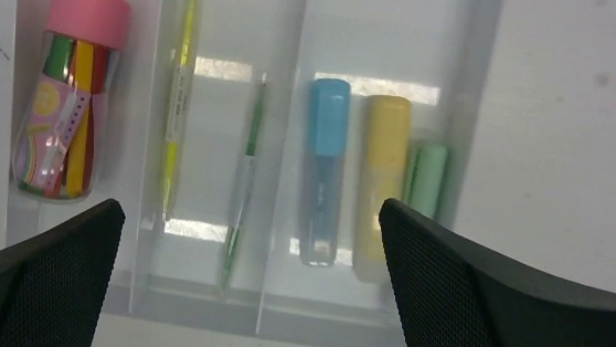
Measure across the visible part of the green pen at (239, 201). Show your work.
Real size ≈ 14.5 cm
Edge pixels: (221, 292), (265, 81)
Apparent size = √((265 − 221)² + (292 − 81)²) = 216 px
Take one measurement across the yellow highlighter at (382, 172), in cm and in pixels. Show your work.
Real size ≈ 12.3 cm
Edge pixels: (370, 282), (391, 97)
Apparent size = √((391 − 370)² + (282 − 97)²) = 186 px
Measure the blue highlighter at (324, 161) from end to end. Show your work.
Real size ≈ 12.3 cm
Edge pixels: (315, 266), (332, 78)
Apparent size = √((332 − 315)² + (266 − 78)²) = 189 px
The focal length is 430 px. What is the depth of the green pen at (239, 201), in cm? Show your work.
Distance = focal length × real size / apparent size = 430 × 14.5 / 216 = 28.9 cm
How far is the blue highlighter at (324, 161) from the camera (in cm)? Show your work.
Distance = focal length × real size / apparent size = 430 × 12.3 / 189 = 28.0 cm
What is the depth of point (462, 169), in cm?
26.2
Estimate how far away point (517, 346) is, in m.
0.069
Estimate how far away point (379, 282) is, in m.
0.285
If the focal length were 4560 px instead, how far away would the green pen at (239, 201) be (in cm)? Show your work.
Distance = focal length × real size / apparent size = 4560 × 14.5 / 216 = 306.1 cm
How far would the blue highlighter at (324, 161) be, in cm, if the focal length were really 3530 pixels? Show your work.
Distance = focal length × real size / apparent size = 3530 × 12.3 / 189 = 229.7 cm
